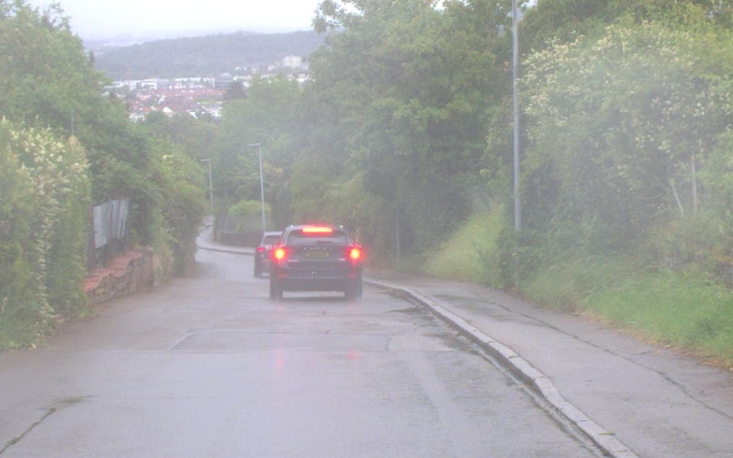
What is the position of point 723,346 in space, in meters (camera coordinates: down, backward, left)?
(1.08, -19.75, -3.30)

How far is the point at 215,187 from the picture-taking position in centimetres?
7737

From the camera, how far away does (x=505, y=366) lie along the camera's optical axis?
21.7 m

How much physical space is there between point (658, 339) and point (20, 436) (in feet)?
32.2

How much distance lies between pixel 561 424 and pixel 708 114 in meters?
13.1

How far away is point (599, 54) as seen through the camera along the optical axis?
108 feet

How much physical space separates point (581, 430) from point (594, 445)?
1.19 metres

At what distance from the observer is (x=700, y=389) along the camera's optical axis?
1732 cm

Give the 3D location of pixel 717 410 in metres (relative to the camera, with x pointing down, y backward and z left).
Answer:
(1.35, -15.96, -2.61)

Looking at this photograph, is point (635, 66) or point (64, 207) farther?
point (635, 66)

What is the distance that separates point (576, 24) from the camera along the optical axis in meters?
37.4

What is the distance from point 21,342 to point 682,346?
7249 mm

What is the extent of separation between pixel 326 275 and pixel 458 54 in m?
17.2

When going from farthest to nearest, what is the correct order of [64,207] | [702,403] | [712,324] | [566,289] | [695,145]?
[566,289], [695,145], [64,207], [712,324], [702,403]

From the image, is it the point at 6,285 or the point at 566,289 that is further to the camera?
the point at 566,289

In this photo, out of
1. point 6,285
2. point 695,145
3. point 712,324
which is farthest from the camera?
point 695,145

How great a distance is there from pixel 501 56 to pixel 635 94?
27.1 meters

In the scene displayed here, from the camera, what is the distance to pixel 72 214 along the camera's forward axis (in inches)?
1030

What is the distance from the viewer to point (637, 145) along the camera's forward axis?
94.8 feet

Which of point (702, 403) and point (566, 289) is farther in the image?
point (566, 289)

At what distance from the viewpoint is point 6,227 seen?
77.6 ft

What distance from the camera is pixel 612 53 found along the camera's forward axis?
31.5 metres

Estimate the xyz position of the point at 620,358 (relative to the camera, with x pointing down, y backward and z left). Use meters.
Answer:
(1.25, -20.80, -2.46)
